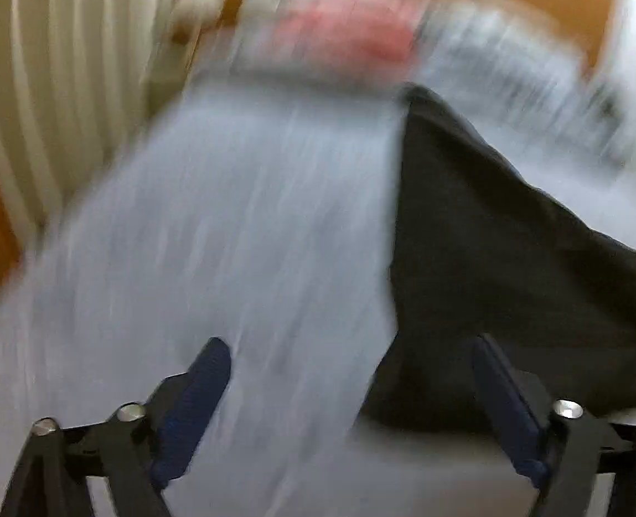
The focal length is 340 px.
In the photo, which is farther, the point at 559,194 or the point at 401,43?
the point at 401,43

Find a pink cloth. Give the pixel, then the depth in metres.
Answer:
(351, 34), 0.940 metres

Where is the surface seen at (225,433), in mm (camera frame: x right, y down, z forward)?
(-87, 157, 272)

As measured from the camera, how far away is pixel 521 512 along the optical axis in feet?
0.726

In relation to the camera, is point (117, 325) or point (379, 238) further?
point (379, 238)

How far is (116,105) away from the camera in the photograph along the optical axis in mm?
1291

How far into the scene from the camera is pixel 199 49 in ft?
3.145

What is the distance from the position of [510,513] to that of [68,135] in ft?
5.129

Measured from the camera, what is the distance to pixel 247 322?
14.25 inches

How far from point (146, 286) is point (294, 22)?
110.3 cm

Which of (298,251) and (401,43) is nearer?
(298,251)

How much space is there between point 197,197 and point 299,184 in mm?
169

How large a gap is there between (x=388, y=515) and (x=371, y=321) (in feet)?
0.703

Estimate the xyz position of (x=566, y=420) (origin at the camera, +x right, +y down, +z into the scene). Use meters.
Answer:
(0.062, 0.042, 0.063)

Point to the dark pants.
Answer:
[512, 277]

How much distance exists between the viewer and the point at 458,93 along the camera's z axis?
103.5cm

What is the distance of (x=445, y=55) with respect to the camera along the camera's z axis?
1.099 meters

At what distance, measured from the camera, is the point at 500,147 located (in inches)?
33.83

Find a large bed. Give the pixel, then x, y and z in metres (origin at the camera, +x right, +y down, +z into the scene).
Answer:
(218, 233), at (-0.135, -0.034, 0.454)

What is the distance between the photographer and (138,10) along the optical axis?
114.5 cm
